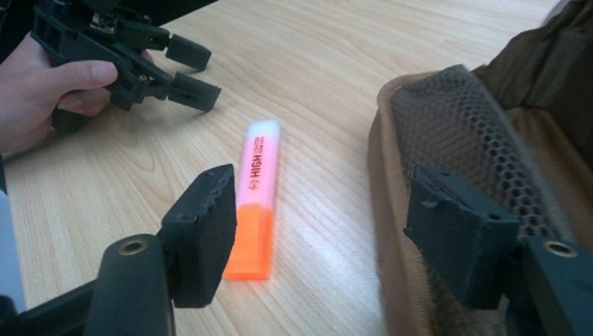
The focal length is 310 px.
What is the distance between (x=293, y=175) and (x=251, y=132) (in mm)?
47

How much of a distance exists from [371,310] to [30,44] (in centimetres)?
29.8

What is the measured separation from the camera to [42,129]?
256mm

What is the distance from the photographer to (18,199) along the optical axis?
23.6cm

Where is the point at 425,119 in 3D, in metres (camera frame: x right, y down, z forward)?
(0.070, -0.026, 0.163)

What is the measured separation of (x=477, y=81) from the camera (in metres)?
0.162

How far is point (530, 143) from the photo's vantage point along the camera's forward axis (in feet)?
0.620

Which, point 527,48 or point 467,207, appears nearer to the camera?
point 467,207

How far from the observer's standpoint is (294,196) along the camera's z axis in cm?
20.0

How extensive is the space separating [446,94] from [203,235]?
0.494 ft

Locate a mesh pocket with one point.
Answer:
[453, 140]

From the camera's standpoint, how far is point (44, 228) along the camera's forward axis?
21.2 cm

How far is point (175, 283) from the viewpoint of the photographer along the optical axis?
0.232 feet

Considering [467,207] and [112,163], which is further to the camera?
[112,163]

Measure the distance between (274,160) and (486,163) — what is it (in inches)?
4.91

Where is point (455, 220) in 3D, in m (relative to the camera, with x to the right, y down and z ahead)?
(0.039, 0.013, 0.075)

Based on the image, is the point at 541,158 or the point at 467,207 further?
the point at 541,158

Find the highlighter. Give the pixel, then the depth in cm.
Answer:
(258,195), 18.9 cm

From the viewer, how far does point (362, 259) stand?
166 mm
